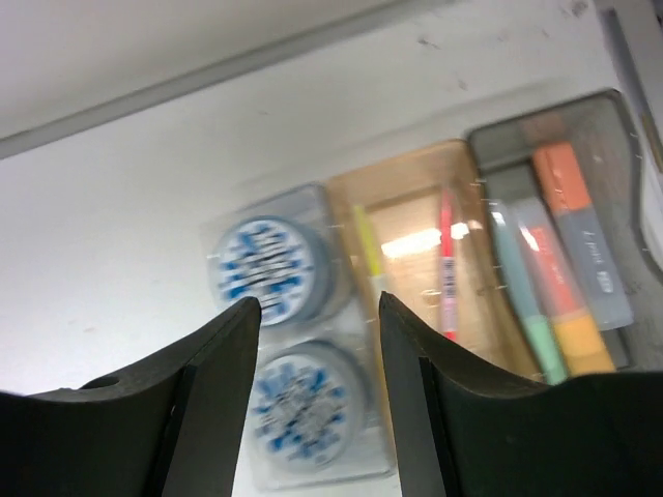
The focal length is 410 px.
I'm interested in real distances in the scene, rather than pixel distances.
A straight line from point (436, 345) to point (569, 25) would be 28.5 centimetres long.
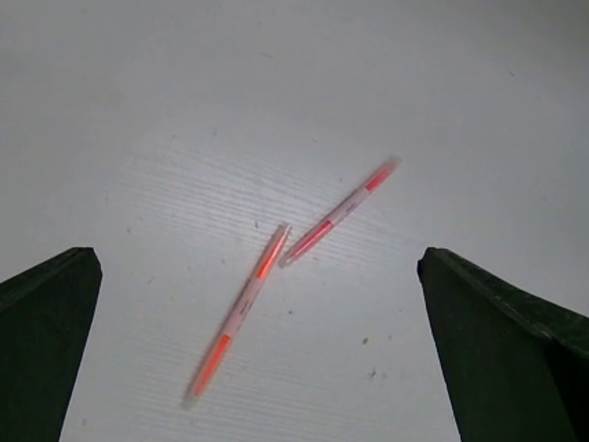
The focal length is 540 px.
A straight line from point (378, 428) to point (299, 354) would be 9.1 centimetres long.
